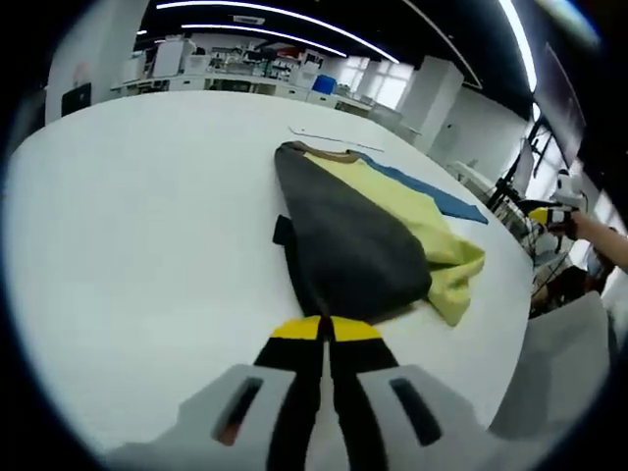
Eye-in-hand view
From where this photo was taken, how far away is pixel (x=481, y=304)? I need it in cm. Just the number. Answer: 20.4
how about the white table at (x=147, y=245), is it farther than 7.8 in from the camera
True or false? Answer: False
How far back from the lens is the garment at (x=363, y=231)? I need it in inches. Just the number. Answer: 6.6
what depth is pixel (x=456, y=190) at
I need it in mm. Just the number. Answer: 597
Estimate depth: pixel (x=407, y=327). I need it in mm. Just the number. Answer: 153
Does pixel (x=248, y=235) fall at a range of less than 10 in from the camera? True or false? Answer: True
